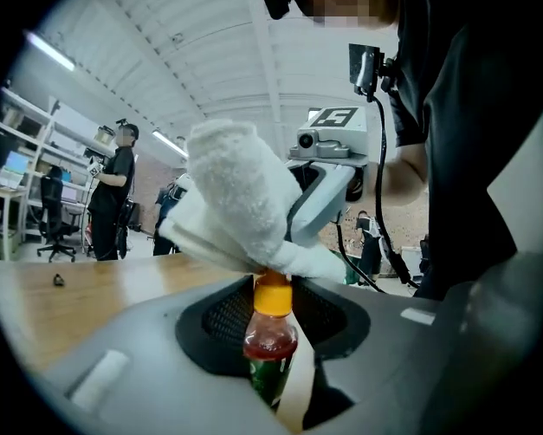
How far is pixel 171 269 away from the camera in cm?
38.1

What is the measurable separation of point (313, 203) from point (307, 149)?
0.272 feet

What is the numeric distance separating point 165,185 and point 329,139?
18.019 feet

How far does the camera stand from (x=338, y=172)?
0.120 meters

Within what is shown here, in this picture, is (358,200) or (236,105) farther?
(236,105)

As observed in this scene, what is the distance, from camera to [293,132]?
251.9 cm

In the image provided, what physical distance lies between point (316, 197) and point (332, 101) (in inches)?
101.58

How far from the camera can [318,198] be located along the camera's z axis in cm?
10.9

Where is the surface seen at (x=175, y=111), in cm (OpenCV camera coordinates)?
(-204.9, -222.8, 191.7)

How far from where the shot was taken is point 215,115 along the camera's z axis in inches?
85.77

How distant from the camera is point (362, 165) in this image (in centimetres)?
12.0

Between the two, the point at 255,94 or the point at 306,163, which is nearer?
the point at 306,163

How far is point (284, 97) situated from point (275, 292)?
2.592 m

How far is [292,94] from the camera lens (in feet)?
5.240

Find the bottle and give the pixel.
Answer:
[272, 345]

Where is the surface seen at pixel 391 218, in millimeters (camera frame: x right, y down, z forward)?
(3288, 58, 2852)

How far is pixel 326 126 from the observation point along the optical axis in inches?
5.33

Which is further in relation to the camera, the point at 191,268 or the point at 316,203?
the point at 191,268
